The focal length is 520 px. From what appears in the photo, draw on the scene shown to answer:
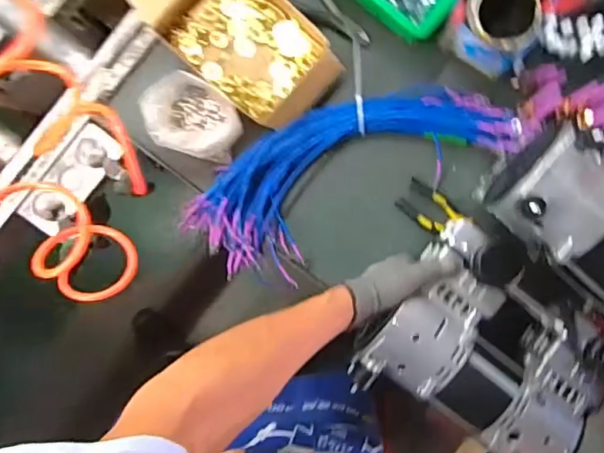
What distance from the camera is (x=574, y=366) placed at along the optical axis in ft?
1.96

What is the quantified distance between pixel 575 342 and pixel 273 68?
1.725 feet

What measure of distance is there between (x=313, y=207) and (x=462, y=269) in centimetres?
23.3

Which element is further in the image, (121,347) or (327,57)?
(121,347)

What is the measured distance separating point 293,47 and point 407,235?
0.29 m

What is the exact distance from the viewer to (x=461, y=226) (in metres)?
0.62

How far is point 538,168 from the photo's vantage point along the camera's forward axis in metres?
0.50

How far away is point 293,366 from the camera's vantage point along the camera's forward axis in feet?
1.71

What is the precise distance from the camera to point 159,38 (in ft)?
2.37

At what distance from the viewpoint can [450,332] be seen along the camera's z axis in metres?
0.60

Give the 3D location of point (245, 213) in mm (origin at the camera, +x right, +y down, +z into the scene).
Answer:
(-67, -16, 709)

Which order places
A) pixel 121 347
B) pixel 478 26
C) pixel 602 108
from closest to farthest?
pixel 478 26, pixel 602 108, pixel 121 347

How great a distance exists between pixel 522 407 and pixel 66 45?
30.14 inches

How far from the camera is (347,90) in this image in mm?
709

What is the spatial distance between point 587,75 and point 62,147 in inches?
27.96

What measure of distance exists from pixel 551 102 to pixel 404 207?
10.06 inches

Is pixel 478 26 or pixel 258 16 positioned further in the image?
pixel 258 16

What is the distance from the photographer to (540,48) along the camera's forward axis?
0.70 m

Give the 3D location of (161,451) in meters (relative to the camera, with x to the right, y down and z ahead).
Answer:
(-0.085, 0.141, 0.342)

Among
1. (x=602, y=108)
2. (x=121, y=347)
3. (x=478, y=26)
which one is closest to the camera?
(x=478, y=26)

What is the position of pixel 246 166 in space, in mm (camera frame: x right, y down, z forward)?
(-65, -75, 702)

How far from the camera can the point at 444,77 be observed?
730 millimetres

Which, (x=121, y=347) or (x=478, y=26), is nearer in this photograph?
(x=478, y=26)
